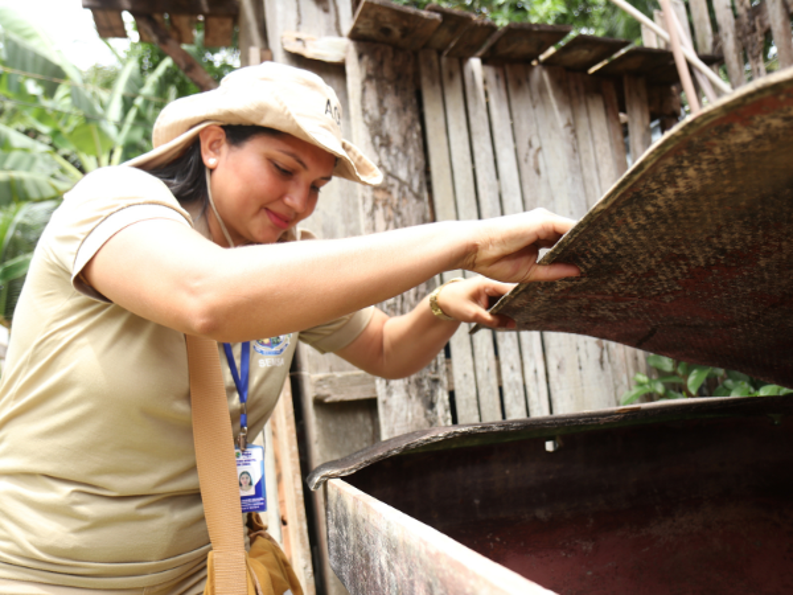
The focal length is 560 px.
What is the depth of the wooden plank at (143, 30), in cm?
349.2
